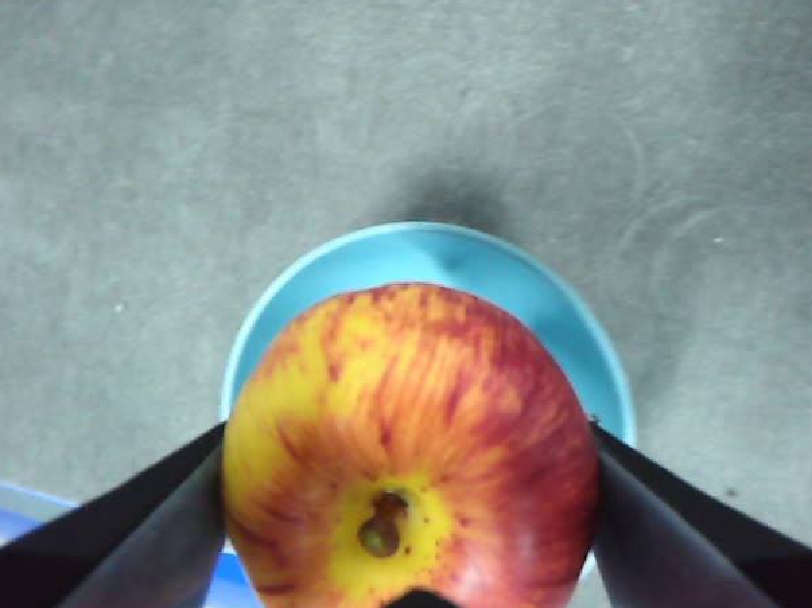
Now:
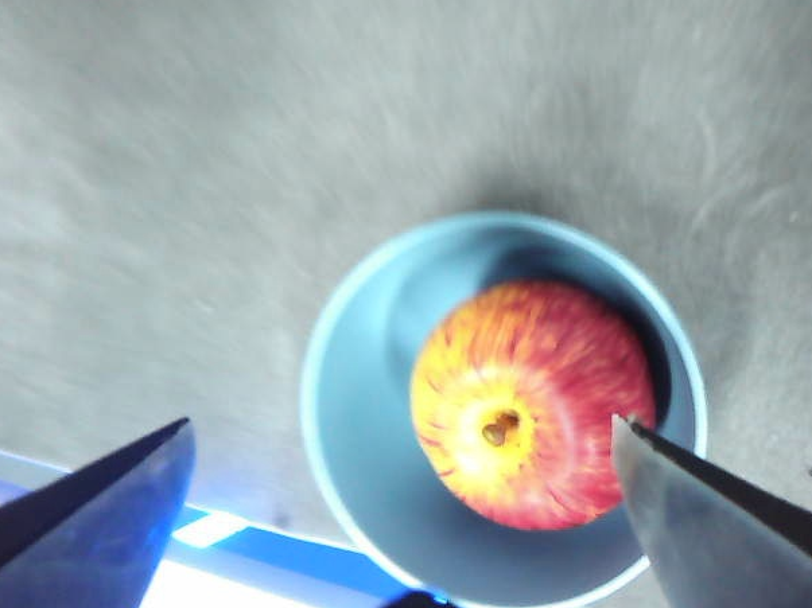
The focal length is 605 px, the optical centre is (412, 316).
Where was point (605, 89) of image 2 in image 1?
[537, 101]
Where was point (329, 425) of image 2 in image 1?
hidden
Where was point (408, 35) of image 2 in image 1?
[340, 35]
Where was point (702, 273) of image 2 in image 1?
[628, 292]
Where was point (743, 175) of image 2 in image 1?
[671, 194]
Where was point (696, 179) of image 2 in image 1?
[625, 197]
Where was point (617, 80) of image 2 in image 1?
[549, 92]
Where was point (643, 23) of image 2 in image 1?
[576, 36]
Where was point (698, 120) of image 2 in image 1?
[628, 137]
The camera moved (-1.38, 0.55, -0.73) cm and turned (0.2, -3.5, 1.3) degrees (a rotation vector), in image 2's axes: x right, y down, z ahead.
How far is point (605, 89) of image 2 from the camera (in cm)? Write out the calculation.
Same point in image 1: (537, 101)
Lens distortion: small
Corrected for the turn = (537, 101) rotated by (-0.2, 3.5, -1.3) degrees = (571, 97)
Shift in x = 571 - 605 = -34 px
Pixels from centre = 571 - 412 = 159 px
Depth = (focal length · move right - pixels from centre · move ahead) / shift = (605 · (-1.38) - 159 · (-0.73)) / (-34) = (-834.9 - (-116.07)) / (-34) = -718.83 / (-34) = 21.1 cm
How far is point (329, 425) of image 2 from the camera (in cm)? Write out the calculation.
Same point in image 1: hidden, so can't triangulate
Depth ≈ 20.7 cm
